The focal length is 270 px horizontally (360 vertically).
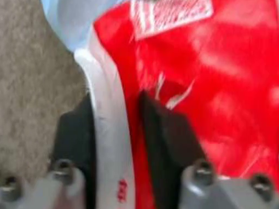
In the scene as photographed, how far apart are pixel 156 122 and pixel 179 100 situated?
0.024 metres

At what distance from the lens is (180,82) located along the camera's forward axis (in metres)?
0.125

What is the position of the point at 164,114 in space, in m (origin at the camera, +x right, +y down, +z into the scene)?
(0.009, 0.003, 0.108)

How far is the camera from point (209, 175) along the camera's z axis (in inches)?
3.32

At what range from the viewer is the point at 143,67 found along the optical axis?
126 millimetres

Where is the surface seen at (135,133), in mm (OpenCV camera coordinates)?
(-2, 10, 125)

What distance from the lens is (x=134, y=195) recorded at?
12.1 centimetres

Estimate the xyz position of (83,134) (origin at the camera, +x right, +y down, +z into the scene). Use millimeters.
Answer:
(-21, 8, 97)

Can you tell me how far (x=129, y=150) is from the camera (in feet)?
0.395

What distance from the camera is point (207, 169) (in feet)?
0.285

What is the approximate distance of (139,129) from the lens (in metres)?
0.127

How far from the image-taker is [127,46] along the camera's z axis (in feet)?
0.405

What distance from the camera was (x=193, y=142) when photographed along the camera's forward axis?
0.319 ft
